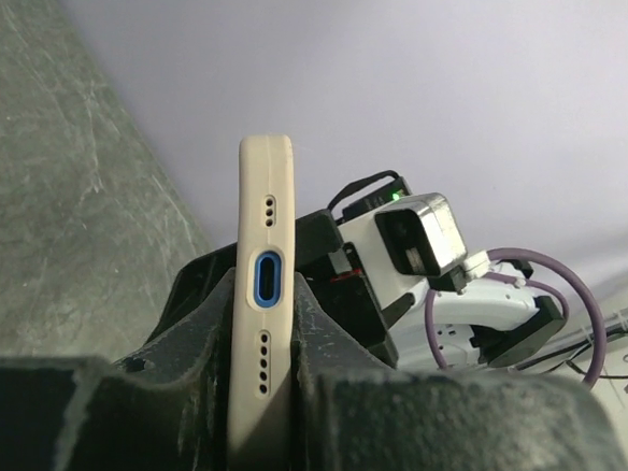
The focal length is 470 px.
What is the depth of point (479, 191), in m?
0.796
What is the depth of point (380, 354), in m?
0.260
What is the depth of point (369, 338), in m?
0.264
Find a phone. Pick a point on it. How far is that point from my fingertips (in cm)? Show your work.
Where the fingertips would meet: pixel (269, 278), depth ~ 14.9 cm
Phone: pixel (265, 260), depth ~ 9.9 cm
Ahead = object depth - fingertip depth = 9.9 - 14.9 = -5.0 cm
Right of the fingertips ~ 0.1 cm
Down from the fingertips ~ -0.9 cm
Straight-line distance = sqrt(ahead**2 + right**2 + down**2) = sqrt((-5.0)**2 + 0.1**2 + (-0.9)**2) = 5.1 cm
